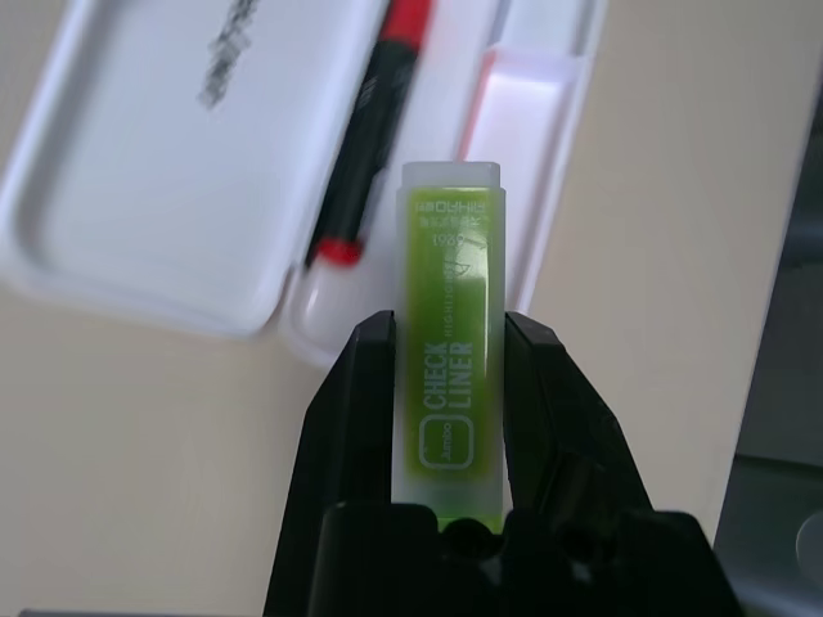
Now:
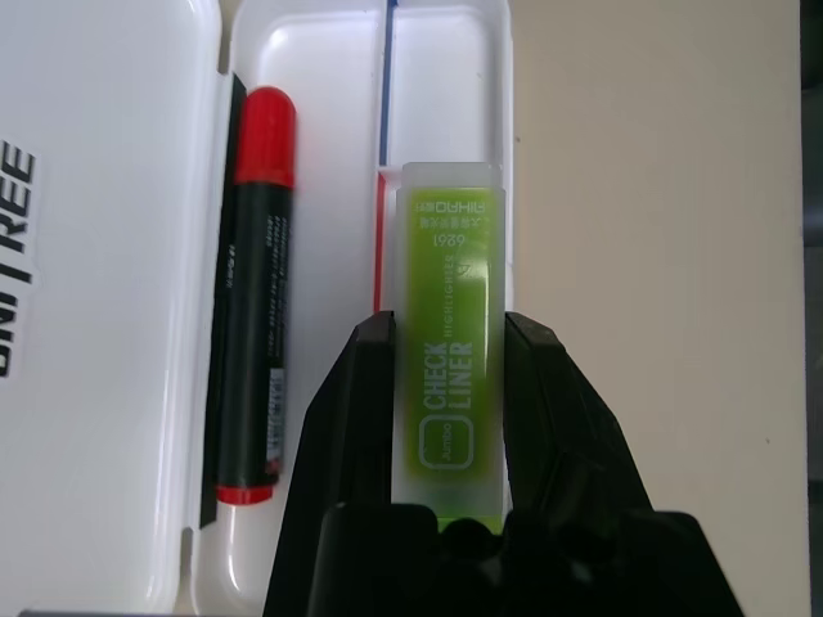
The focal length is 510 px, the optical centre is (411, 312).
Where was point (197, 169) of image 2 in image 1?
[356, 21]
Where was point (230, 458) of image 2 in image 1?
[336, 223]
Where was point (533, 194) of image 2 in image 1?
[600, 92]
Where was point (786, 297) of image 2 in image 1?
[780, 200]
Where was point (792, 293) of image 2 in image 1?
[786, 198]
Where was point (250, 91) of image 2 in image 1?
out of view
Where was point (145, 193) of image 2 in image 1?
[320, 25]
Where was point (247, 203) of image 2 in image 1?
[388, 51]
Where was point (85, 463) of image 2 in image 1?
[244, 189]
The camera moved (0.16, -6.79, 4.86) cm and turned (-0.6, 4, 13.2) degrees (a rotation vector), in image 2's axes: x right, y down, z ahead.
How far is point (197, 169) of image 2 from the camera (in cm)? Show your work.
In image 1: (356, 21)
Lens distortion: small
With the camera's turn undone = (356, 21) rotated by (0.6, -4, -13.2) degrees = (252, 34)
Disparity in y = 34 - 169 = -135 px
Pixels from centre = 34 - 312 = -278 px
Depth = (focal length * move down - pixels from centre * move ahead) / disparity = (510 * (-6.79) - (-278) * 4.86) / (-135) = (-3462.9 - (-1351.08)) / (-135) = -2111.82 / (-135) = 15.6 cm
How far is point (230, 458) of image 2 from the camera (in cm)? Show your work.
In image 1: (336, 223)
Lens distortion: small
With the camera's turn undone = (336, 223) rotated by (0.6, -4, -13.2) degrees = (280, 240)
Disparity in y = 240 - 458 = -218 px
Pixels from centre = 240 - 312 = -72 px
Depth = (focal length * move down - pixels from centre * move ahead) / disparity = (510 * (-6.79) - (-72) * 4.86) / (-218) = (-3462.9 - (-349.92)) / (-218) = -3112.98 / (-218) = 14.3 cm
